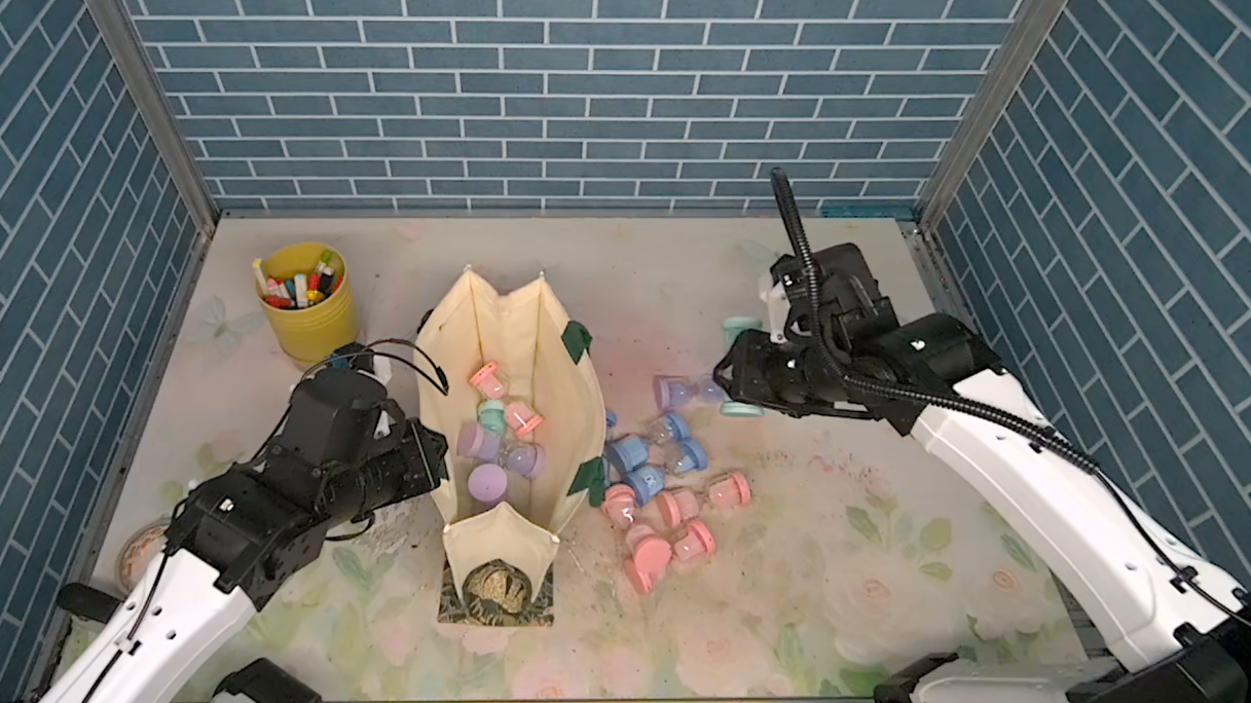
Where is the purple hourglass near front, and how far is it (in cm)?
(525, 457), 91.4 cm
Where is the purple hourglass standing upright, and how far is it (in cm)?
(487, 482), 83.1 cm
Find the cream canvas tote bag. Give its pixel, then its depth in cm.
(515, 396), 100.3 cm
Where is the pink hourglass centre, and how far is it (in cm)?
(523, 420), 93.6 cm
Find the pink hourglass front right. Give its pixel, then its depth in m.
(735, 486), 0.902 m
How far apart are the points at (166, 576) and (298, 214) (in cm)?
86.1
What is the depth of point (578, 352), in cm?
81.3
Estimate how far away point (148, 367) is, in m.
1.096
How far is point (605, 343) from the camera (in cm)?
106.5
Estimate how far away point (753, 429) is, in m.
0.993
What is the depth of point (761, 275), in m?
1.160
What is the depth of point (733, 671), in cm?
80.9
